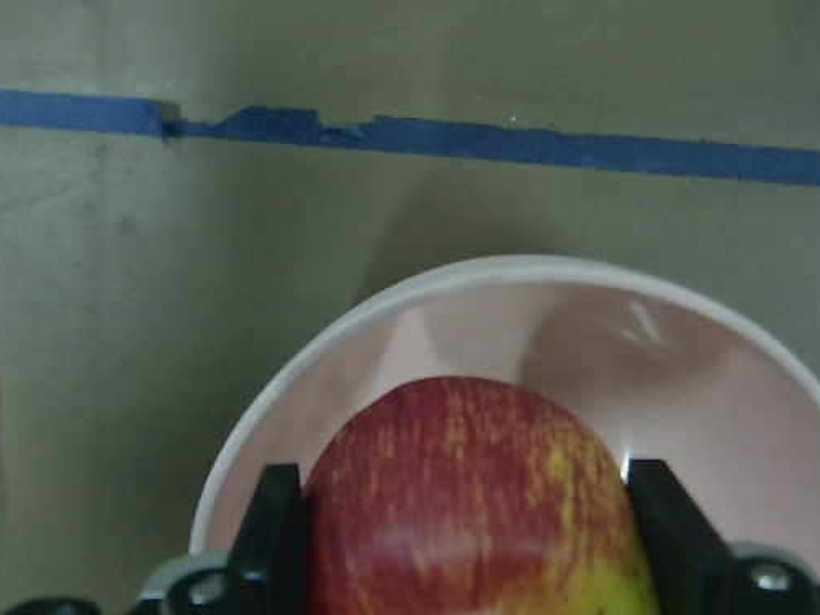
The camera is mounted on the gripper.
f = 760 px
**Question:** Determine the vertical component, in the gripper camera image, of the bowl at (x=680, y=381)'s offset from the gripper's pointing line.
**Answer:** 0.4 inches up

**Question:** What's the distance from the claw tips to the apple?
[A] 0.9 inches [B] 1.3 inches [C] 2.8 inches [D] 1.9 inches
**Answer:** B

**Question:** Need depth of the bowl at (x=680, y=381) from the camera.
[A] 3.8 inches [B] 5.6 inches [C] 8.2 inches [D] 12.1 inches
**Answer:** C

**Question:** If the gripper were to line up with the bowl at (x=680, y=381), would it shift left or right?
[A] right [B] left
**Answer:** A

